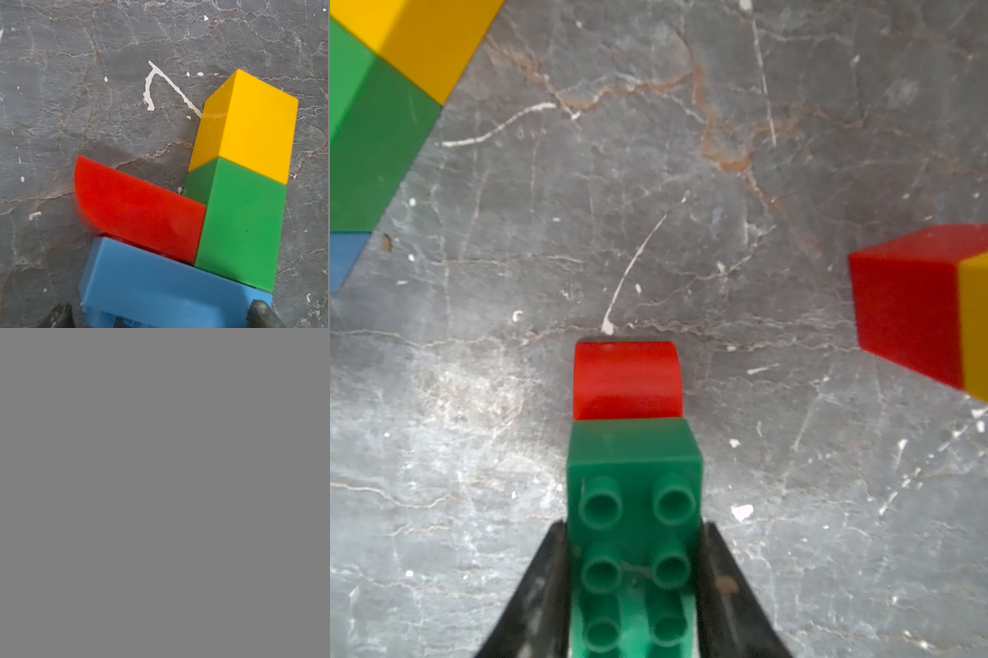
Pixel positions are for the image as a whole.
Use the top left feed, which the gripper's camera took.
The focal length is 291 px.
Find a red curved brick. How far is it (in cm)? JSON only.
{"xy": [135, 212], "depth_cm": 9.6}
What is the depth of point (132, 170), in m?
0.132
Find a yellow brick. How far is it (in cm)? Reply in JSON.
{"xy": [248, 126], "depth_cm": 11.8}
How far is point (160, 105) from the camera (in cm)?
14.3
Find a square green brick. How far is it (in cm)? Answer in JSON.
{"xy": [239, 225], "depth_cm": 10.7}
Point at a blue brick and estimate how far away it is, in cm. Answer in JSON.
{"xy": [164, 301], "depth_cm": 9.3}
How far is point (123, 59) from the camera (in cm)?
14.3
